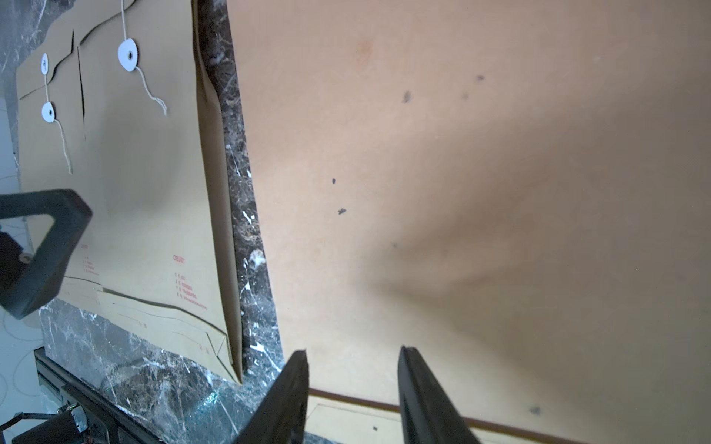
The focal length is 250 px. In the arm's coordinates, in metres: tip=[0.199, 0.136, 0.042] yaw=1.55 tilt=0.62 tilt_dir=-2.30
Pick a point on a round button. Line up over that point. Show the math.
Round button: pixel (127, 48)
Where the gripper would land: (388, 323)
Gap right in the picture ≈ -0.243 m
Gap up in the picture ≈ 0.181 m
Picture right, in the arm's axes = (cos(yaw), sin(yaw)) = (cos(1.55), sin(1.55)) = (0.021, 1.000)
Picture up, in the arm's axes = (-sin(yaw), cos(yaw)) = (-1.000, 0.021)
Move = gap right * picture right + gap up * picture up = -0.243 * (0.021, 1.000) + 0.181 * (-1.000, 0.021) = (-0.186, -0.239) m
New position = tip + move = (0.199, 0.136) + (-0.186, -0.239) = (0.013, -0.103) m
Distance to move = sqrt((-0.186)^2 + (-0.239)^2) = 0.303 m
Lined up to begin with (within 0.02 m)? 0.303 >= 0.02, so no
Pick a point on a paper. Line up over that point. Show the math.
Paper: pixel (500, 131)
Where the gripper would land: (388, 323)
Gap right in the picture ≈ 0.045 m
Gap up in the picture ≈ 0.083 m
Picture right, in the arm's axes = (cos(yaw), sin(yaw)) = (cos(1.55), sin(1.55)) = (0.021, 1.000)
Picture up, in the arm's axes = (-sin(yaw), cos(yaw)) = (-1.000, 0.021)
Move = gap right * picture right + gap up * picture up = 0.045 * (0.021, 1.000) + 0.083 * (-1.000, 0.021) = (-0.082, 0.047) m
New position = tip + move = (0.199, 0.136) + (-0.082, 0.047) = (0.117, 0.183) m
Distance to move = sqrt((-0.082)^2 + 0.047^2) = 0.095 m
Lined up to begin with (within 0.02 m)? 0.095 >= 0.02, so no
